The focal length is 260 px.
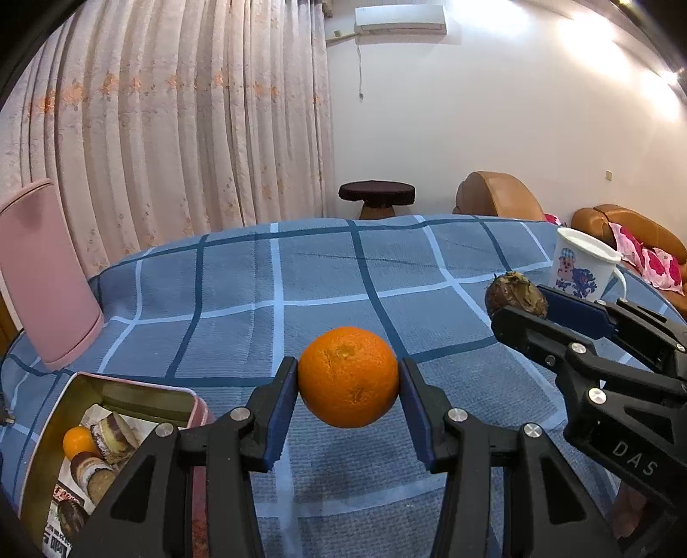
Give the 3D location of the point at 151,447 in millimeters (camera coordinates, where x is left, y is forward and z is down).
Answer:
(59, 53, 46)

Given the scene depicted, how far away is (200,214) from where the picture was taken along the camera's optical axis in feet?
3.614

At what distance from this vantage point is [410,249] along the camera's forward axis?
1.107 feet

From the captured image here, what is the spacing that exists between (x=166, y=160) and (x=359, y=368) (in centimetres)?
122.6

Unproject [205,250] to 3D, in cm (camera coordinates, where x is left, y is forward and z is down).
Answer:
(18.6, 31.1, -6.0)

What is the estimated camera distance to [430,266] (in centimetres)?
33.2

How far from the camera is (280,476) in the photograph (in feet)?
0.426

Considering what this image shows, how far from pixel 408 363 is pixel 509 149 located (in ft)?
8.598

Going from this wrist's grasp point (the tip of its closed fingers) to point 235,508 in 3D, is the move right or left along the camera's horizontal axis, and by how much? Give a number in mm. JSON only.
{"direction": "left", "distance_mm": 25}

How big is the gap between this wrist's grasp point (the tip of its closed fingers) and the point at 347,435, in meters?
0.063

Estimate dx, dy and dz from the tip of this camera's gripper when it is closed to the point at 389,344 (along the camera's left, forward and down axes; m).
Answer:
(-0.038, 0.099, 0.008)

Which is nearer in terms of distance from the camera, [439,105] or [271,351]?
[271,351]

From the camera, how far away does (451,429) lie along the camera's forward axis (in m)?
0.070

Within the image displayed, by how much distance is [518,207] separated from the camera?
40.95 inches

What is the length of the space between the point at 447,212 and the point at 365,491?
257.3 centimetres

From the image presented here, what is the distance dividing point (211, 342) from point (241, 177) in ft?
4.414

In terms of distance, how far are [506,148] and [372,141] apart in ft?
4.192

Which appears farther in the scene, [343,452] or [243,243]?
[243,243]

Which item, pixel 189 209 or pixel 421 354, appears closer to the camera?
pixel 421 354

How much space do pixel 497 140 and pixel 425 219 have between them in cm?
230.8

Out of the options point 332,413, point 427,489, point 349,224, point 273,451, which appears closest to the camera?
point 273,451

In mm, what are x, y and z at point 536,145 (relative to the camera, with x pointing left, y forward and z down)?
(-1754, 1665, -1388)

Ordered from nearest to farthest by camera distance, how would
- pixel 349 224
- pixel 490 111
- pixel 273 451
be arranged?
pixel 273 451 → pixel 349 224 → pixel 490 111

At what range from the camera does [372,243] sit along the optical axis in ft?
1.103

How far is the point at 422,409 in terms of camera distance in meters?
0.082

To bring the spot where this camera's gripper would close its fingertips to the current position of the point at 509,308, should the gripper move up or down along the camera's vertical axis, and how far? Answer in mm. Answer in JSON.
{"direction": "up", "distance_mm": 29}

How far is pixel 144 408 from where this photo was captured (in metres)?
0.148
